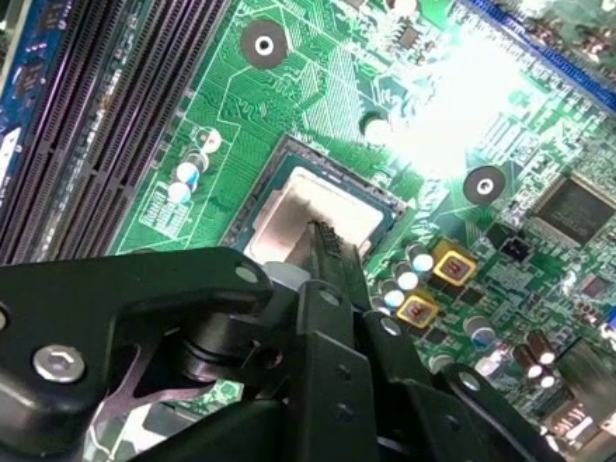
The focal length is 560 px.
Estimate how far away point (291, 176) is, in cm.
15.5
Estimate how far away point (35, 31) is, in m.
0.12
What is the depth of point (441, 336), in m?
0.19
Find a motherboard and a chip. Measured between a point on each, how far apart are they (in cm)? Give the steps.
Motherboard: pixel (518, 156), depth ≈ 15.9 cm
Chip: pixel (571, 212), depth ≈ 16.6 cm
Difference across the image ≈ 2.4 cm
Depth difference = 16.6 - 15.9 = 0.7 cm
Straight-line distance = √(difference across the image² + depth difference²) = √(2.4² + 0.7²) = 2.5 cm
